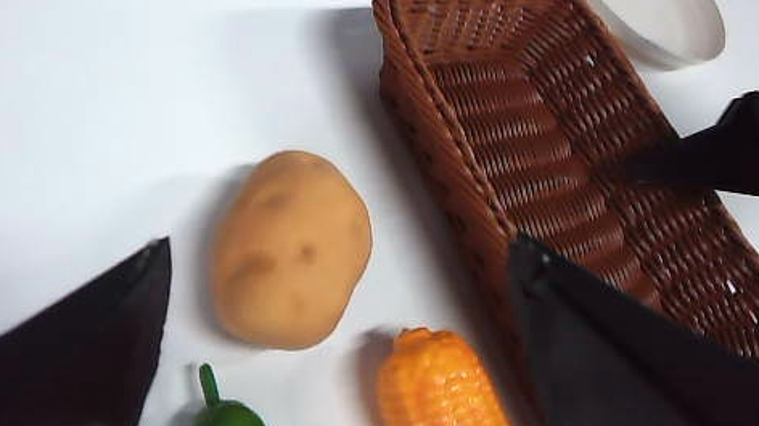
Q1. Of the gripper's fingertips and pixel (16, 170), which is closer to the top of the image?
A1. Pixel (16, 170) is closer to the top edge than the gripper's fingertips.

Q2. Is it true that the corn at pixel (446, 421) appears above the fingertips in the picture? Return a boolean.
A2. False.

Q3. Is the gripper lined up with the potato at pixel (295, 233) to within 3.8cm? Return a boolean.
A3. False

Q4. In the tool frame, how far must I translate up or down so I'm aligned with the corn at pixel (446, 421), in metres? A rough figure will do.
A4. The up/down offset of the corn at pixel (446, 421) from the tool axis, in the gripper frame, is 0.14m down.

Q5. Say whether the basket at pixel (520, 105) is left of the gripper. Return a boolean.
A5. False

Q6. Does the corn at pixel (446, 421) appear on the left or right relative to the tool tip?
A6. right

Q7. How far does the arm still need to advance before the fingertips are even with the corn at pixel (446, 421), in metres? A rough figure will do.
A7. 0.11m more.

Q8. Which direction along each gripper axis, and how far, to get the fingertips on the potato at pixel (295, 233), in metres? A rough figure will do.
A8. It's 0.02m left, 0.08m down and 0.15m forward in the gripper's frame.

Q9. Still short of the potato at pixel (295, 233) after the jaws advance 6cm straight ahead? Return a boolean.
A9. True

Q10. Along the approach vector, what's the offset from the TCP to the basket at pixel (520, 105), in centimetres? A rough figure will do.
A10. Something like 34cm.

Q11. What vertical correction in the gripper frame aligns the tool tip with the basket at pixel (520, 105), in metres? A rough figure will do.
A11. The up/down offset of the basket at pixel (520, 105) from the tool axis, in the tool frame, is 0.09m down.

